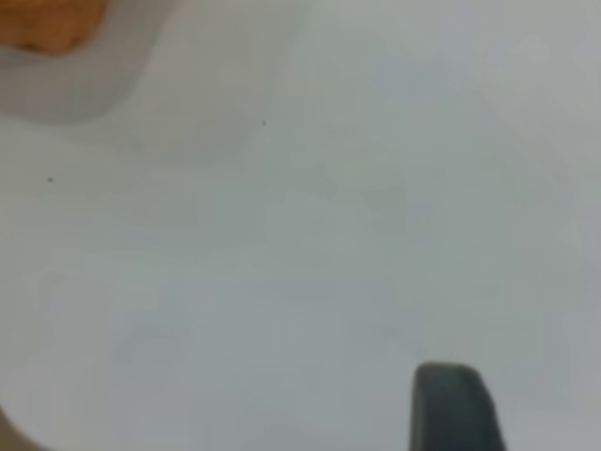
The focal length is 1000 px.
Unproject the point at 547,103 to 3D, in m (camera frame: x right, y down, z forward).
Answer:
(0.121, -0.060, 0.498)

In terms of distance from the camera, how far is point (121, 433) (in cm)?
40.7

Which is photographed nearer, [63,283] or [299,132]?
[63,283]

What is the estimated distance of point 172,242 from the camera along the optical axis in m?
0.444

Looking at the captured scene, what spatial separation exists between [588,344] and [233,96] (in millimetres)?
196

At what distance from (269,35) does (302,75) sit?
1.09 inches

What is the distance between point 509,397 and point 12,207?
230 millimetres

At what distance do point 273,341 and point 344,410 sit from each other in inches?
1.63

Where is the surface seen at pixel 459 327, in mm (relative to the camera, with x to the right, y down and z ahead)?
(69, 44, 444)

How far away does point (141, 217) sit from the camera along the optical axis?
447mm

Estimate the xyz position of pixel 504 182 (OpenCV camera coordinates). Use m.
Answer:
(0.096, -0.020, 0.476)

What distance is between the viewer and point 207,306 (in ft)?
1.422

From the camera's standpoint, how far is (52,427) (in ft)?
1.329

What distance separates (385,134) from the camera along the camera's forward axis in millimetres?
480

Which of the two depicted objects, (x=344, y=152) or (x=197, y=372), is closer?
(x=197, y=372)

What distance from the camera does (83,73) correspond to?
1.555 ft

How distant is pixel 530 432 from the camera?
1.407ft

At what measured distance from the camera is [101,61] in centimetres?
47.8

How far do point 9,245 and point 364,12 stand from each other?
0.211 m

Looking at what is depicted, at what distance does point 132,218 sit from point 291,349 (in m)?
0.092
